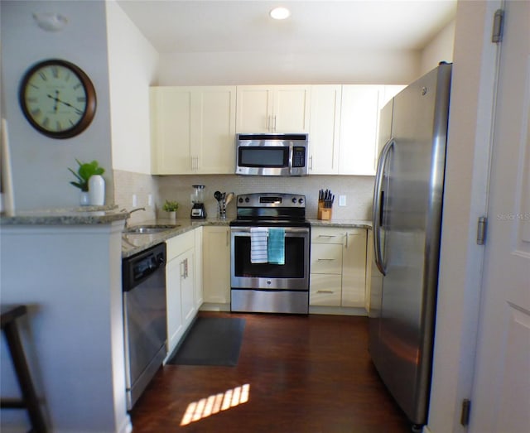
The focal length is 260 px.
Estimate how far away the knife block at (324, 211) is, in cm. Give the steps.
Edges: (324, 200), (324, 220)
Actual size ≈ 23.1 cm
Size in the image = 220 - 200 = 20 px
Depth = focal length × actual size / size in the image = 260 × 23.1 / 20 = 300.3 cm
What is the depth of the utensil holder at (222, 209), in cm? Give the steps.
Edges: (221, 199), (222, 220)
Actual size ≈ 23.7 cm
Size in the image = √((222 - 221)² + (220 - 199)²) = 21 px
Depth = focal length × actual size / size in the image = 260 × 23.7 / 21 = 293.4 cm
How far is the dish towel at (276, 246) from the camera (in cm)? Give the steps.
Edges: (276, 227), (276, 264)
Actual size ≈ 36.2 cm
Size in the image = 264 - 227 = 37 px
Depth = focal length × actual size / size in the image = 260 × 36.2 / 37 = 254.4 cm
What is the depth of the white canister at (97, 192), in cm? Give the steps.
Edges: (96, 174), (96, 206)
Actual size ≈ 22.4 cm
Size in the image = 206 - 174 = 32 px
Depth = focal length × actual size / size in the image = 260 × 22.4 / 32 = 182.0 cm
